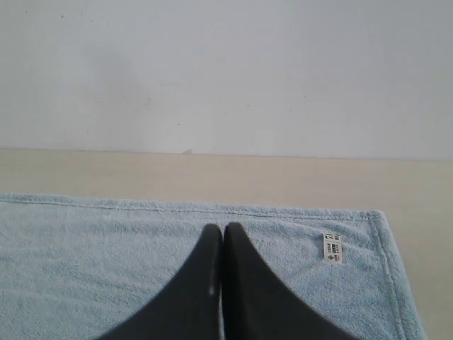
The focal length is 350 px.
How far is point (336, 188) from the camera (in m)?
0.56
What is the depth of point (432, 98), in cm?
58.1
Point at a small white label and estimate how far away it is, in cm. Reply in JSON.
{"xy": [333, 241], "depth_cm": 43.3}
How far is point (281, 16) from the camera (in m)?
0.57
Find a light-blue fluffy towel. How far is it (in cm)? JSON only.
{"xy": [83, 262], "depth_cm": 41.8}
